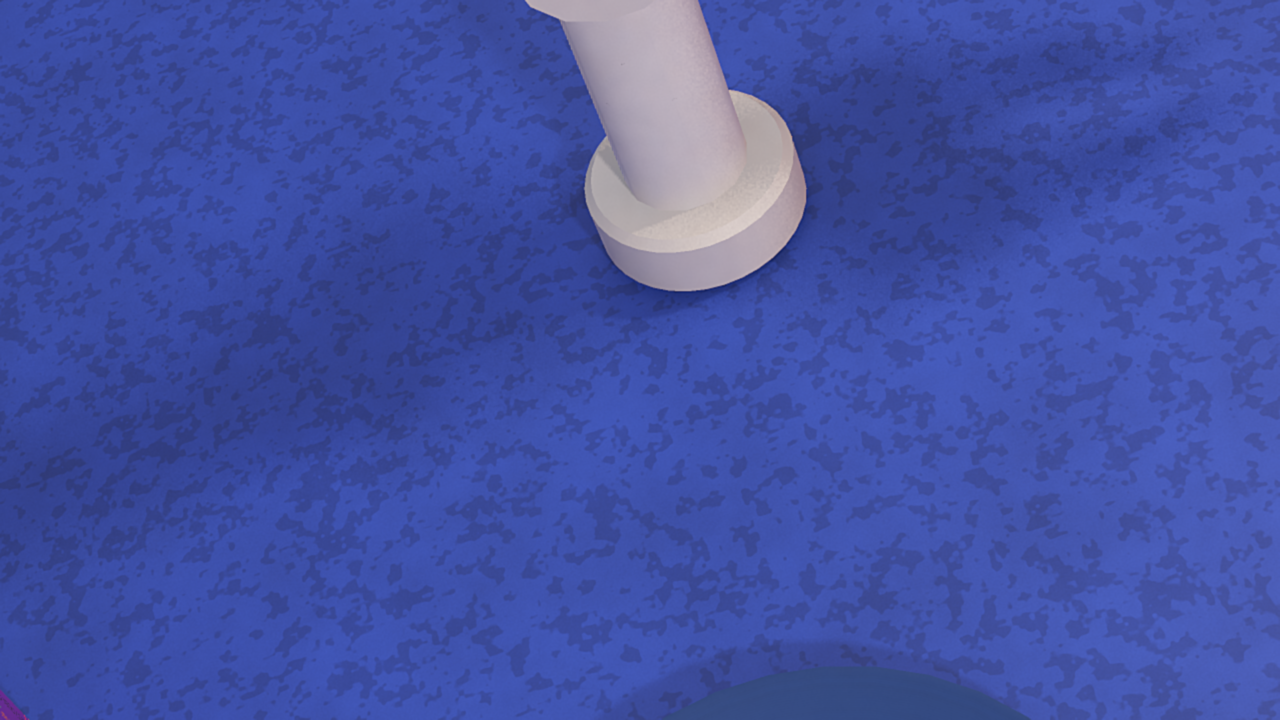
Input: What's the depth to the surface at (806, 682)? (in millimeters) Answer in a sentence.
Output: The camera is separated from the surface at (806, 682) by 900mm.
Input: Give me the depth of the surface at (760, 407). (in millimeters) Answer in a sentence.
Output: Looking through the camera, the surface at (760, 407) is about 1013mm away.
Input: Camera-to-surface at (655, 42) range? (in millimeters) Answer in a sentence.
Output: In camera coordinates, the surface at (655, 42) has a depth of 966mm.
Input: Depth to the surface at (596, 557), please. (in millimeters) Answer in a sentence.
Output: The surface at (596, 557) appears at a camera distance of 988mm.
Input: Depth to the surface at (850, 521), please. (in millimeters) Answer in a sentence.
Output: The surface at (850, 521) sits 966mm from the camera.
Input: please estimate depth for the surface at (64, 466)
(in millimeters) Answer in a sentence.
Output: The surface at (64, 466) sits 1096mm from the camera.
